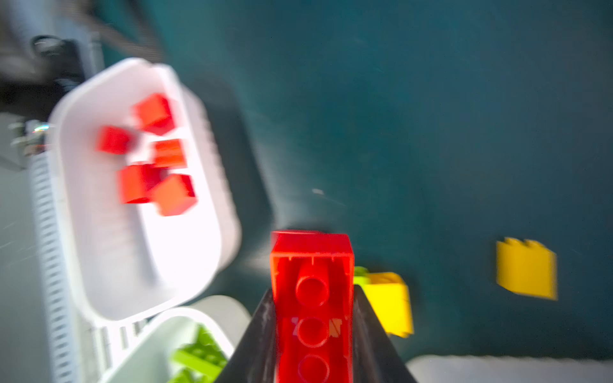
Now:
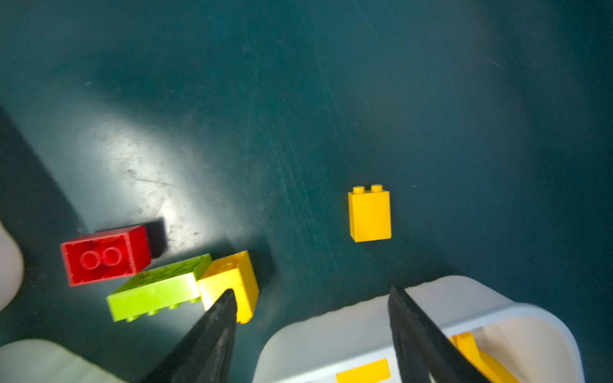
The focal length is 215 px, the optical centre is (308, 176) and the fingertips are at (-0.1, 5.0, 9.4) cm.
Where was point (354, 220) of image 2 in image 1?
[503, 269]
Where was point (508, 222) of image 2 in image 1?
out of view
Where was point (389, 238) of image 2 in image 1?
[549, 297]
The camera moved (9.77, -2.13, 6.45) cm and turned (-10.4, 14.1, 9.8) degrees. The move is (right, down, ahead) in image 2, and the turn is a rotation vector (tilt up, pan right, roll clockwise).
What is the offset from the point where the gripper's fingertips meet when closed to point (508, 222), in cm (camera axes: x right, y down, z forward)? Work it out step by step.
Same point in image 1: out of view, so can't triangulate
Depth by eye ≈ 20.3 cm
Right of the camera ≈ 18.9 cm
Down from the camera ≈ 4.1 cm
From the fingertips = (right, down, depth) - fingertips = (18.9, 4.1, 20.3) - (-0.1, 5.0, 9.4) = (19.0, -0.9, 10.9) cm
Would closing now pinch that exact spot? no
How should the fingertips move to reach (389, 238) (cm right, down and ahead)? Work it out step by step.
Same point in image 1: (549, 297)
Lens distortion: small
Without the rotation = (549, 297) rotated by (10.4, -14.1, -9.8) degrees = (454, 205)
Parallax in x = 454 - 389 = 65 px
Pixels from centre = 454 - 308 = 146 px
Depth = (focal length · move right - pixels from centre · move ahead) / parallax = (215 · 9.77 - 146 · 6.45) / 65 = (2100.55 - 941.7) / 65 = 1158.85 / 65 = 17.8 cm
Right of the camera ≈ 6.7 cm
Down from the camera ≈ 4.8 cm
From the fingertips = (right, down, depth) - fingertips = (6.7, 4.8, 17.8) - (-0.1, 5.0, 9.4) = (6.8, -0.2, 8.4) cm
Would closing now pinch that exact spot? no
